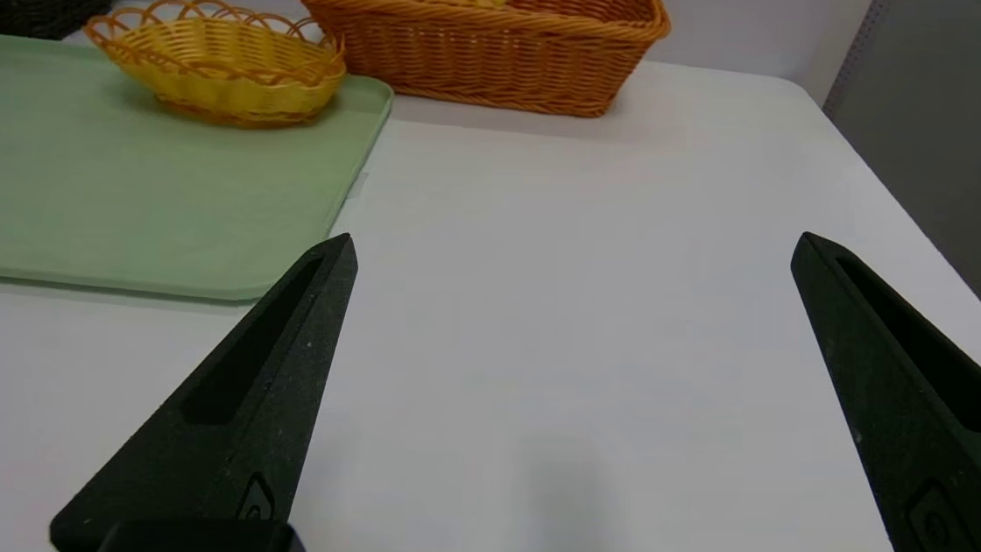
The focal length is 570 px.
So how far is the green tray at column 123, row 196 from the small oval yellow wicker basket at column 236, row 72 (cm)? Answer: 10.1 cm
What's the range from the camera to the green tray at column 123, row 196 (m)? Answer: 0.334 m
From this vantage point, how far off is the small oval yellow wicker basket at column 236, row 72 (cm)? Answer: 35.4 cm
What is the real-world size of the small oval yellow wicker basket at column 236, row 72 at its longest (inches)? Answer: 6.6 in
